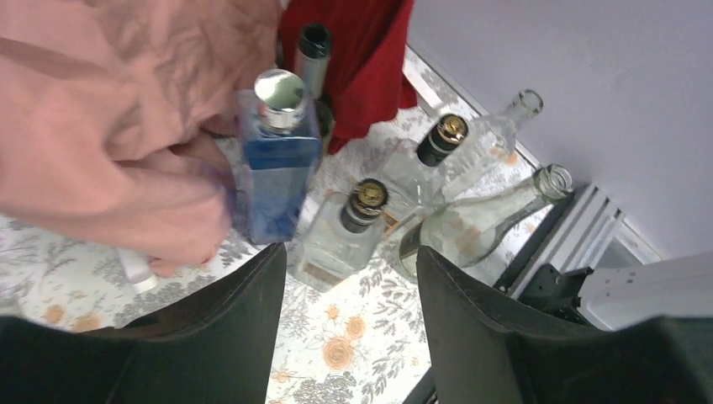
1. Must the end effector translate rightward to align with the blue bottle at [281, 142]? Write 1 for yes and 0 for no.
0
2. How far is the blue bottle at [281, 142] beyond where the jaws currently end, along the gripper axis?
about 0.126 metres
